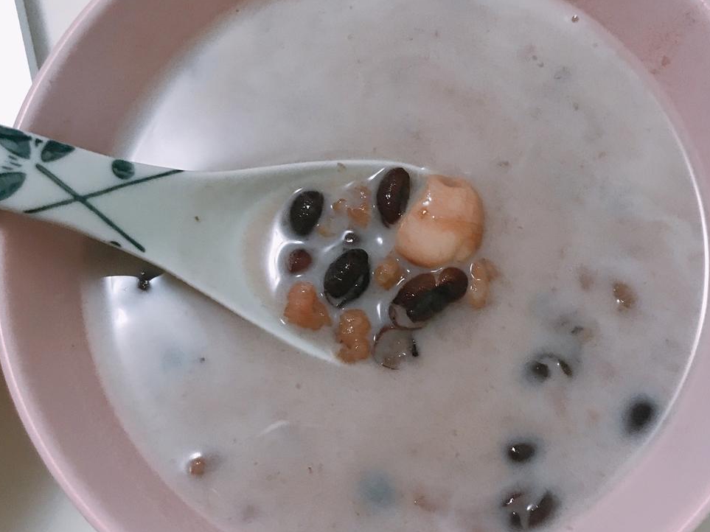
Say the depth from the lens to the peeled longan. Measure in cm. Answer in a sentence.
The distance between the lens and the peeled longan is 21.4cm.
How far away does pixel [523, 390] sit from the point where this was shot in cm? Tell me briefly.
The depth of pixel [523, 390] is 21.7cm.
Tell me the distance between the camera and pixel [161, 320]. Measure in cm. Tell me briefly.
Measured from the camera, pixel [161, 320] is 22.0cm away.
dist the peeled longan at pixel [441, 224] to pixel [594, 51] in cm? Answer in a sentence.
The distance of the peeled longan at pixel [441, 224] from pixel [594, 51] is about 5.0cm.
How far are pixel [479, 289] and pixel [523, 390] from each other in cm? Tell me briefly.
The distance of pixel [479, 289] from pixel [523, 390] is about 2.2cm.
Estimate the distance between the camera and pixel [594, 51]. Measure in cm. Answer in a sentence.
Relative to the camera, pixel [594, 51] sits at a depth of 22.7cm.
